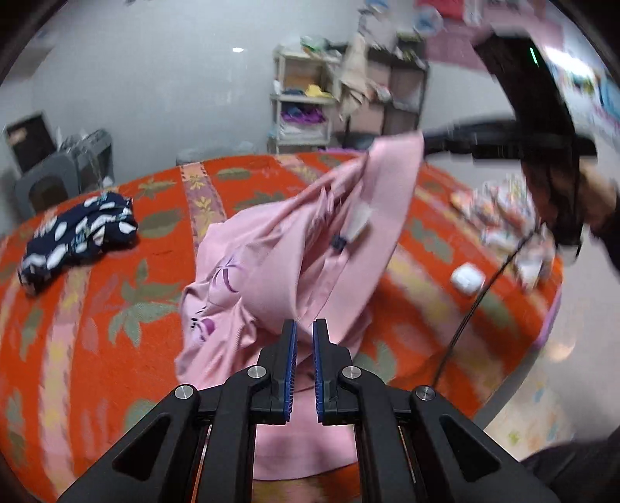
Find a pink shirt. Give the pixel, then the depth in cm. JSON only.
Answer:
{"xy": [294, 247], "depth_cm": 16.1}

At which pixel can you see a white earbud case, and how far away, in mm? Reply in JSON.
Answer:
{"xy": [467, 279], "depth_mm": 287}

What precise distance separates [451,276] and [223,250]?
0.319 metres

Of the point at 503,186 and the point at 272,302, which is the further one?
the point at 503,186

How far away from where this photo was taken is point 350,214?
18.3 centimetres

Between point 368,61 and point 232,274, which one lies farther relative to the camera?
point 368,61

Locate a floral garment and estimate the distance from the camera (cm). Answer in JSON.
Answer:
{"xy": [503, 209], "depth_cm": 35.3}

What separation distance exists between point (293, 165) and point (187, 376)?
0.524m

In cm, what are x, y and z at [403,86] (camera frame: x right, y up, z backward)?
(66.7, 123.2, -123.9)

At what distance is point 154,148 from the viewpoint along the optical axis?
0.988 metres

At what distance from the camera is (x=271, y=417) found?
62 mm

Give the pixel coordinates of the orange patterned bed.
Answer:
(97, 309)

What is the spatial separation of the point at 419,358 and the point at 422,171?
2.157ft

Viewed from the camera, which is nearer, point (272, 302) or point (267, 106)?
point (272, 302)

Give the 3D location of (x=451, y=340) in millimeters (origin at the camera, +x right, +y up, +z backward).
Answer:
(164, -90, -230)

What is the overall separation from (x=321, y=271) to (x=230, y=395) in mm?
123

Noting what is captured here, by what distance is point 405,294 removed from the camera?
28.2 centimetres

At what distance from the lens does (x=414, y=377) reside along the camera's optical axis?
20.0cm

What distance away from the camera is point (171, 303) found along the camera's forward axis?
0.783 feet

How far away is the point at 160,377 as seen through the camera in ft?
0.572

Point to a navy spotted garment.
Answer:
(78, 236)

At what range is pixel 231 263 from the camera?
19.2cm
